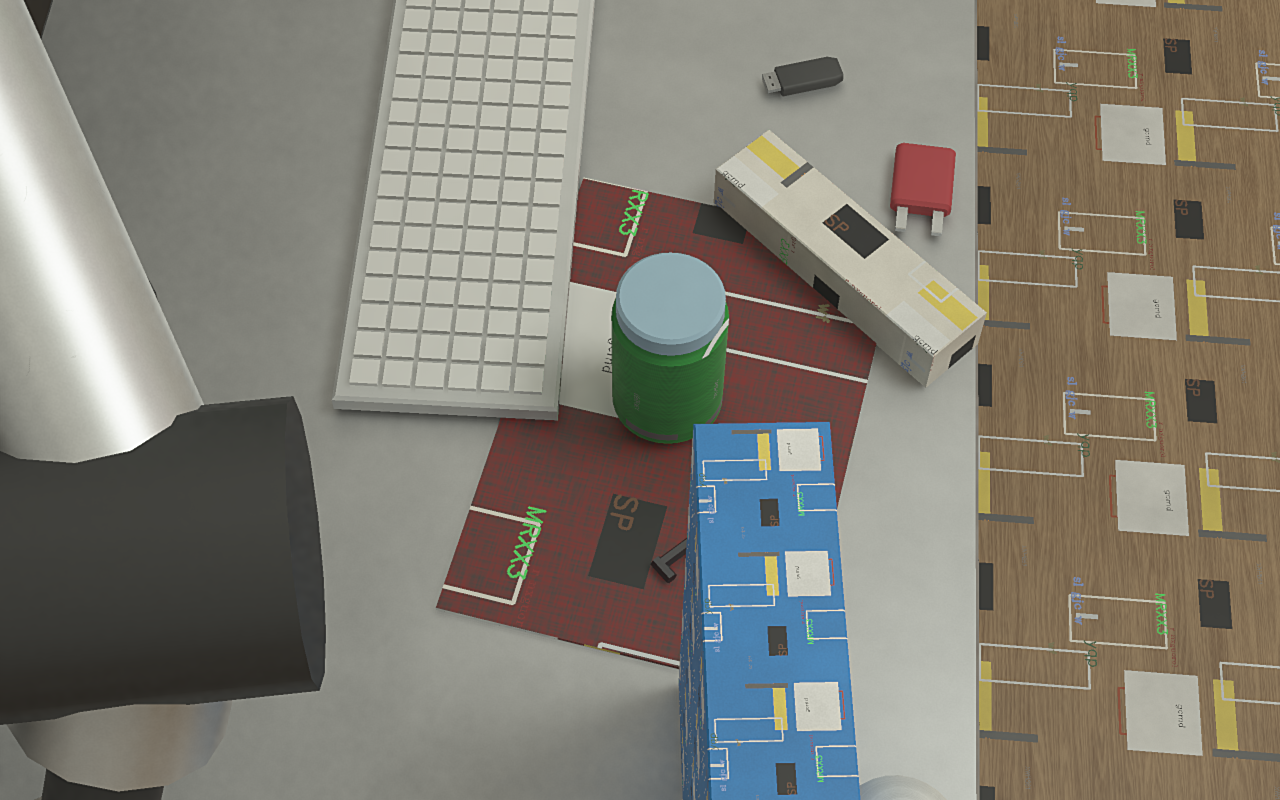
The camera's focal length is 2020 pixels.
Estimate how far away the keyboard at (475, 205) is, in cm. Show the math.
True size ≈ 13.0 cm
Edges: (363, 195), (575, 214)
Apparent size = sqrt((575 - 363)^2 + (214 - 195)^2) = 213 px
Depth = focal length * true size / apparent size = 2020 * 13.0 / 213 = 123.3 cm
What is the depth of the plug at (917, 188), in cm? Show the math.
True size ≈ 3.7 cm
Edges: (892, 186), (952, 192)
Apparent size = sqrt((952 - 892)^2 + (192 - 186)^2) = 60 px
Depth = focal length * true size / apparent size = 2020 * 3.7 / 60 = 124.6 cm
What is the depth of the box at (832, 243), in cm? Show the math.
True size ≈ 18.5 cm
Edges: (733, 156), (962, 356)
Apparent size = sqrt((962 - 733)^2 + (356 - 156)^2) = 304 px
Depth = focal length * true size / apparent size = 2020 * 18.5 / 304 = 122.9 cm
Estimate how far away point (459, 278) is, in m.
1.203
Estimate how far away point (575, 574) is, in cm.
112.0
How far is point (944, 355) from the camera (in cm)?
116.8
